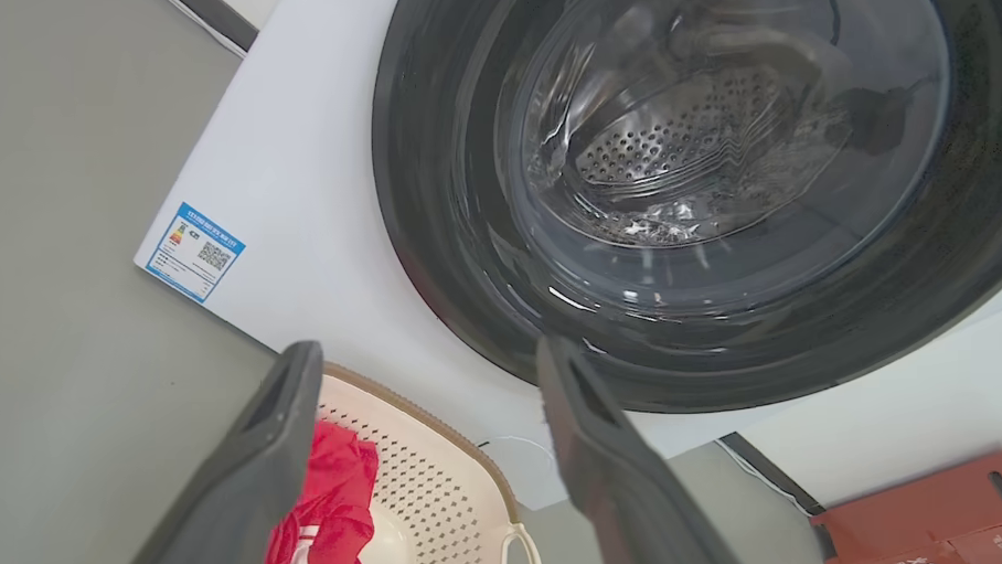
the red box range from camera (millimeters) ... 1218
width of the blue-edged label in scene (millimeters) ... 68
